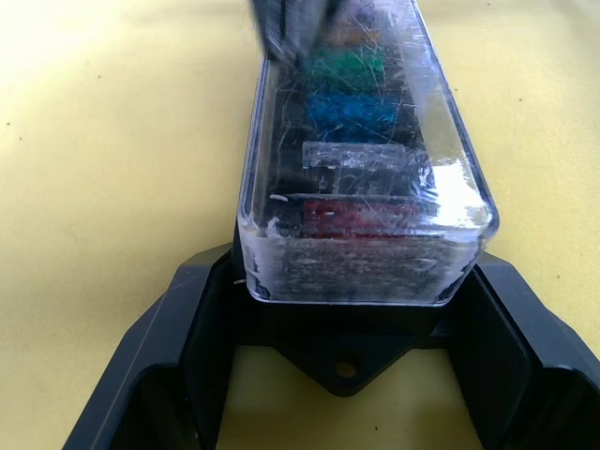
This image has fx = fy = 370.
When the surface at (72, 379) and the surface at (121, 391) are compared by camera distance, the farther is the surface at (72, 379).
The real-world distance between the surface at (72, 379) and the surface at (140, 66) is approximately 13 cm.
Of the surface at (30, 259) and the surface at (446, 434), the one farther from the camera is the surface at (30, 259).
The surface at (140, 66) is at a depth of 16 cm.
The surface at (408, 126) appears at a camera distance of 7 cm.
